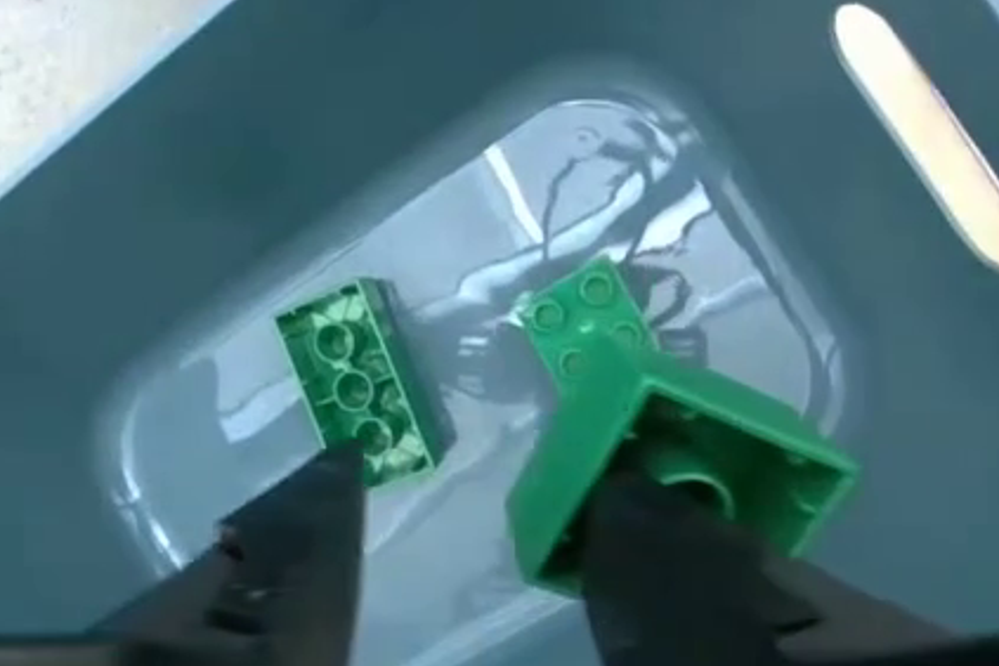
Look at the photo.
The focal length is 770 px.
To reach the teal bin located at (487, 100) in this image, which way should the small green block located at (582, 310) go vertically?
up
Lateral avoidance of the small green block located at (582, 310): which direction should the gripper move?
left
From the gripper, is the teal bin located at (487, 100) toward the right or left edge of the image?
right
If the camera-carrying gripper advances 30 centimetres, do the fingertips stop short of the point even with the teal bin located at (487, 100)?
No.
